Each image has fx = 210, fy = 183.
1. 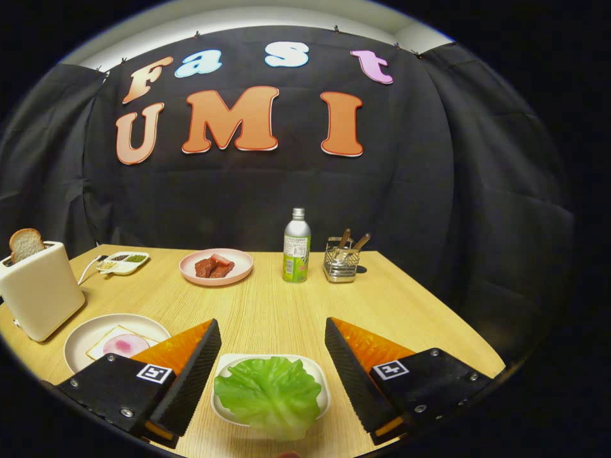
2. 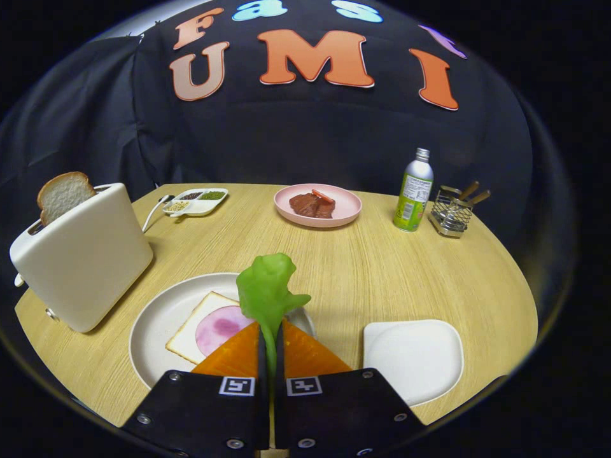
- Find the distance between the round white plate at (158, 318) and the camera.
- 17.5 centimetres
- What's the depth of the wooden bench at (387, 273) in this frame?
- 31.3 centimetres
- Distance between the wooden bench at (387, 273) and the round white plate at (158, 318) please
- 33.2 centimetres
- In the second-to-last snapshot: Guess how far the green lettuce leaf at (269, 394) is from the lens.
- 16.0 centimetres
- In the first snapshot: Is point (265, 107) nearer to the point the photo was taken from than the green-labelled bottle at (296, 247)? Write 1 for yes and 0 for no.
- 0
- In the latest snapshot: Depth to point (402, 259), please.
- 34.6 centimetres
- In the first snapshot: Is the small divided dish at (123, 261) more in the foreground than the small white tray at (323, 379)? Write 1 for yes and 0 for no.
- 0
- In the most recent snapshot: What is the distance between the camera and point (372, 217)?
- 48.7 centimetres
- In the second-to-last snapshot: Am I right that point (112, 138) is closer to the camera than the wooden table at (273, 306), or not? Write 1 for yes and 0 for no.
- 0
